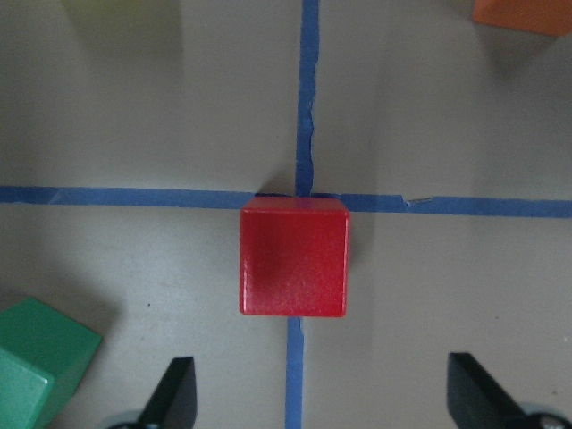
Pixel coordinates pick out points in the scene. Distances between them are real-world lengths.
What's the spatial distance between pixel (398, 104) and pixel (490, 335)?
6 inches.
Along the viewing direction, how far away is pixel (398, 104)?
9 inches.
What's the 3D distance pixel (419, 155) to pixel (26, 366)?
9 inches.
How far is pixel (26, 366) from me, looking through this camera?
8 inches.
